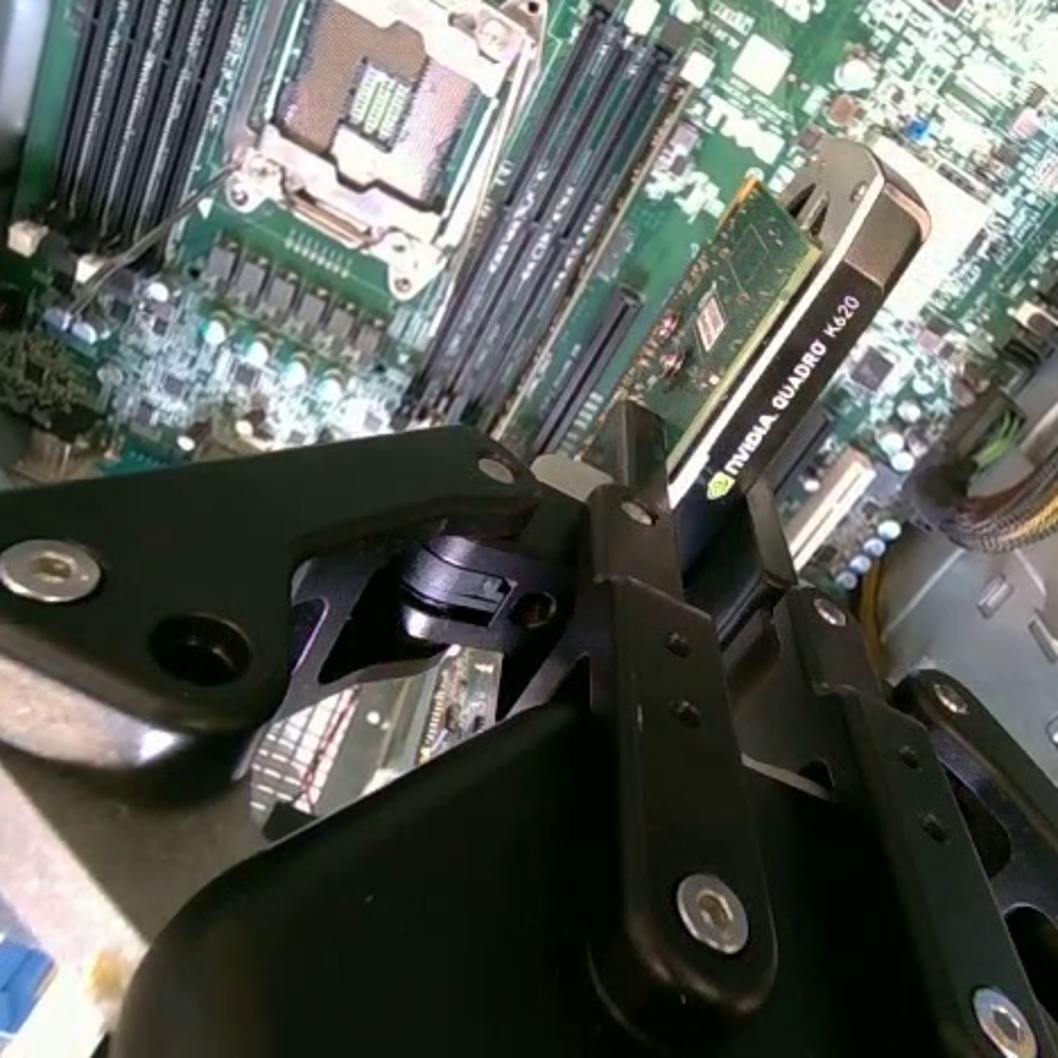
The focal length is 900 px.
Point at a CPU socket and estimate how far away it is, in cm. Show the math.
Pixel: (399, 91)
Endpoints: (276, 63), (501, 157)
Span in the image = sqrt((501 - 276)^2 + (157 - 63)^2) = 244 px
Physical span ≈ 7.1 cm
Depth = focal length * physical span / span in the image = 900 * 7.1 / 244 = 26.2 cm
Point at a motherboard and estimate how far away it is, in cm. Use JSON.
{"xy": [333, 204], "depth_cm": 28.0}
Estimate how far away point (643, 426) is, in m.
0.146
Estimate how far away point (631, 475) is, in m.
0.129
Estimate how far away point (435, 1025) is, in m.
0.055
